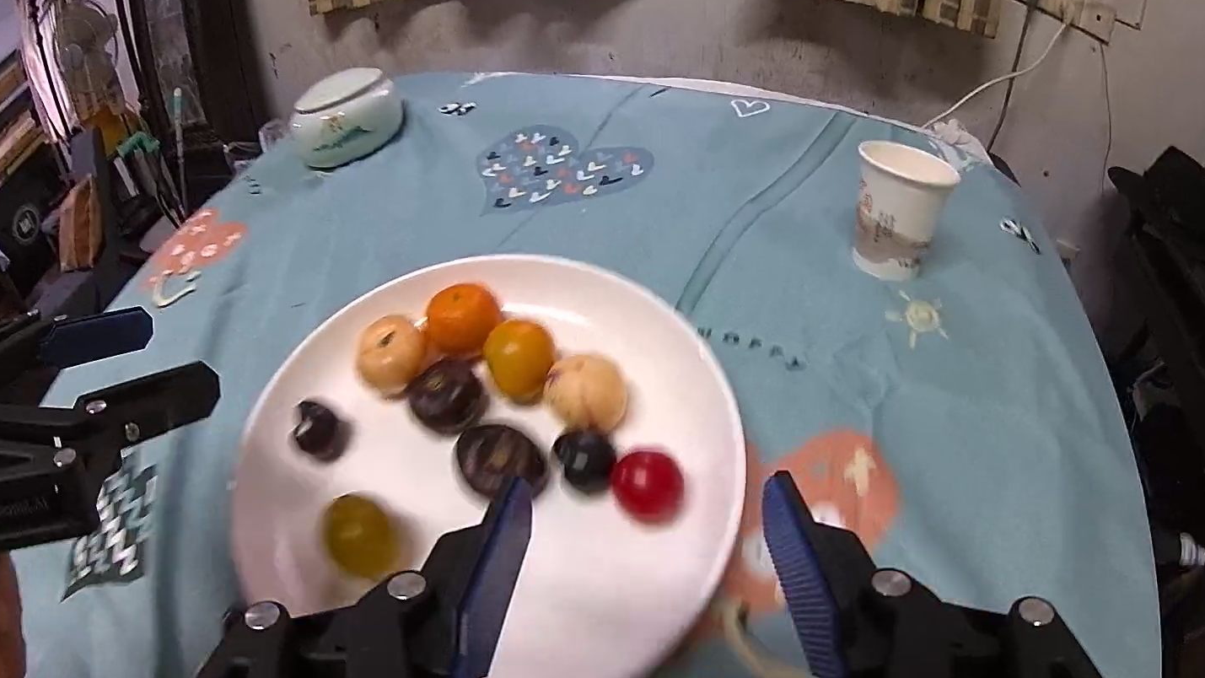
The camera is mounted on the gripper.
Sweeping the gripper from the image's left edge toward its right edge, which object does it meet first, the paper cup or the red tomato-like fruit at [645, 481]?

the red tomato-like fruit

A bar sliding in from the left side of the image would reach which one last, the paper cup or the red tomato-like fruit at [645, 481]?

the paper cup

